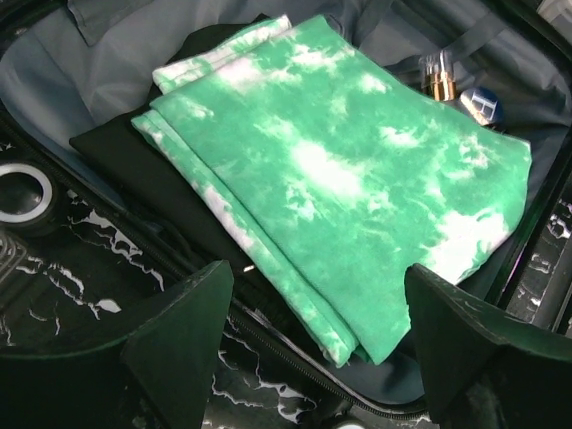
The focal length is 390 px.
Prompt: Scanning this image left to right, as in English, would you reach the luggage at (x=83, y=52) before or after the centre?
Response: before

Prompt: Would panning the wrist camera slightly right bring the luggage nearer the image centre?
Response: no

